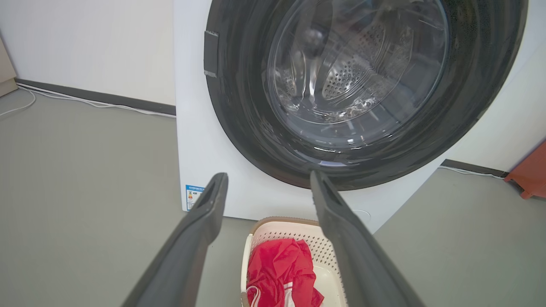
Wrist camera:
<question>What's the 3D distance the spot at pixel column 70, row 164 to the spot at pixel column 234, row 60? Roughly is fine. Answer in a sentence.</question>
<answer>Measured point to point, the spot at pixel column 70, row 164 and the spot at pixel column 234, row 60 are 77 centimeters apart.</answer>
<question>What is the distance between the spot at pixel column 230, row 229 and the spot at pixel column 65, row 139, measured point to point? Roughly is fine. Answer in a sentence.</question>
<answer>Measured in 3D, the distance from the spot at pixel column 230, row 229 to the spot at pixel column 65, row 139 is 77 centimeters.</answer>
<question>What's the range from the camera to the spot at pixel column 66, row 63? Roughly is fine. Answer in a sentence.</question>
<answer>The spot at pixel column 66, row 63 is at a depth of 100 centimeters.</answer>
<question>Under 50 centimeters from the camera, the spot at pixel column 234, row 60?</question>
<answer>Yep</answer>
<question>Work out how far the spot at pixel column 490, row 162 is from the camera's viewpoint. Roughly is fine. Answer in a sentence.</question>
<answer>The spot at pixel column 490, row 162 sits 127 centimeters from the camera.</answer>
